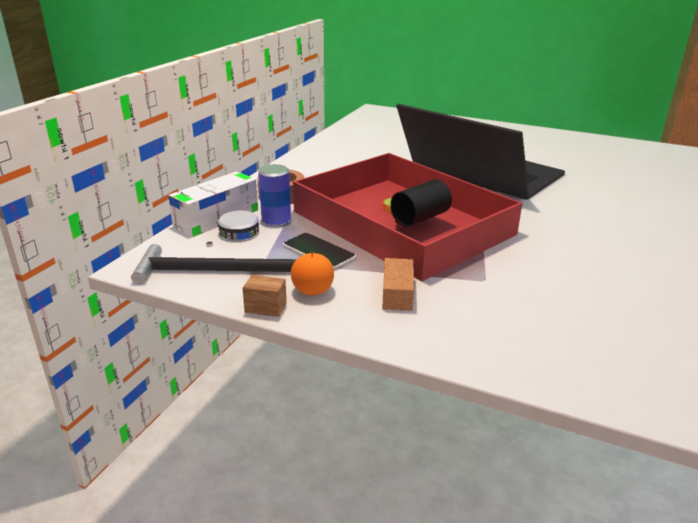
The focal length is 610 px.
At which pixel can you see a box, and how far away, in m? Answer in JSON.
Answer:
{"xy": [212, 202], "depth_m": 1.294}

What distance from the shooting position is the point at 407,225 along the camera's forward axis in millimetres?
1278

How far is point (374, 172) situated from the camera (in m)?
1.521

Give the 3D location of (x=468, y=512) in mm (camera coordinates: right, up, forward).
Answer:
(288, -608, 1476)

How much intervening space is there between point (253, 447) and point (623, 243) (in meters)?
1.060

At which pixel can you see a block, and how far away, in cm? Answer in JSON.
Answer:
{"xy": [264, 295], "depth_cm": 101.8}

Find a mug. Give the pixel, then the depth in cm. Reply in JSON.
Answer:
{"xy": [423, 200], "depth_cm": 125.2}

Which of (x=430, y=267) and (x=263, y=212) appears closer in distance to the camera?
(x=430, y=267)

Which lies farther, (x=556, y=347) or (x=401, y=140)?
(x=401, y=140)

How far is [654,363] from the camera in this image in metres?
0.938

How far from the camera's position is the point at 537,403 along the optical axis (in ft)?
2.820

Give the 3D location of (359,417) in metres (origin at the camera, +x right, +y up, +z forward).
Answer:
(0.029, -0.448, 1.751)

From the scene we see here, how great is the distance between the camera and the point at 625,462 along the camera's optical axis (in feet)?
5.301

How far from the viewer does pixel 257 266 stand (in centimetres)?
115.0

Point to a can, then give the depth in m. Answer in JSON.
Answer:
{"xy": [238, 226], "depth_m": 1.256}

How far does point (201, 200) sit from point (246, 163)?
640mm

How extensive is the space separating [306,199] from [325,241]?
5.30 inches

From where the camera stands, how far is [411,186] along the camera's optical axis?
1505 millimetres

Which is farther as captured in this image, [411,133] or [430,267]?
[411,133]

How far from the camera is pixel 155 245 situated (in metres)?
1.199

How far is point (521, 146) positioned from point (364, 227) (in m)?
0.415
